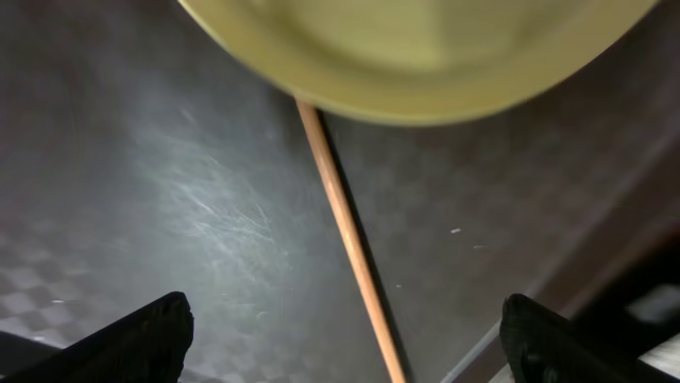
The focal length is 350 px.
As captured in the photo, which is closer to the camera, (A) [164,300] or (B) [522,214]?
(A) [164,300]

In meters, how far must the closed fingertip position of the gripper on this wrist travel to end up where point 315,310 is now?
0.101

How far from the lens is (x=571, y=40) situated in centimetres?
12.4

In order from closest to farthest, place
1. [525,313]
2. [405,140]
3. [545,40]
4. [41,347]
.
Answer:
[525,313], [545,40], [405,140], [41,347]

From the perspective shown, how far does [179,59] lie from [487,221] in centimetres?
15.7

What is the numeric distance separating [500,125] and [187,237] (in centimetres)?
15.5

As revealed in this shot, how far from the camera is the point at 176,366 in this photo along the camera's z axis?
3.60 inches

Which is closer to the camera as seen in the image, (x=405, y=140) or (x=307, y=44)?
(x=307, y=44)

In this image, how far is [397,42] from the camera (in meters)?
0.133

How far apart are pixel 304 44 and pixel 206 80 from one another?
0.042m

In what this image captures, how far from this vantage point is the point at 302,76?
0.124 meters

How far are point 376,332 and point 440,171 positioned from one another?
0.102m

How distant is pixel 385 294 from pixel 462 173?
3.03 inches

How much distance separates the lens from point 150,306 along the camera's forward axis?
0.265 feet

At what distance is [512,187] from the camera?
0.546ft

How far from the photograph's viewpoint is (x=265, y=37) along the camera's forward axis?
0.124m

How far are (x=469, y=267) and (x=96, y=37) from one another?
197 millimetres

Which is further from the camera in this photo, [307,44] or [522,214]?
[522,214]

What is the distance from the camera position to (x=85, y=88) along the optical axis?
13.6 centimetres

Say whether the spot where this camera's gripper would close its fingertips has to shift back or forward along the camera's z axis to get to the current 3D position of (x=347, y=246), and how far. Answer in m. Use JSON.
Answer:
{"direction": "forward", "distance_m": 0.078}

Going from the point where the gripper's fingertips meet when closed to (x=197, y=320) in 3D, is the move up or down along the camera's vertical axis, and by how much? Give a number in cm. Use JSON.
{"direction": "down", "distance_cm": 3.7}

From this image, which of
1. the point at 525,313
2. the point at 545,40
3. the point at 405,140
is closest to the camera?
the point at 525,313

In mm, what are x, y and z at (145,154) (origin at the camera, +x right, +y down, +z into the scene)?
(-86, -16, 148)

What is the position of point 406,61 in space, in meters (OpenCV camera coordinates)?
(0.025, -0.051, 0.134)

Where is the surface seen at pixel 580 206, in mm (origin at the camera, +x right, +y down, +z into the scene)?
(120, 8, 173)

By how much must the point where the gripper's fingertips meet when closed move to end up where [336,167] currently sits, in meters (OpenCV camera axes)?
(-0.002, -0.045, 0.062)

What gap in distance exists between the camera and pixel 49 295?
0.174 metres
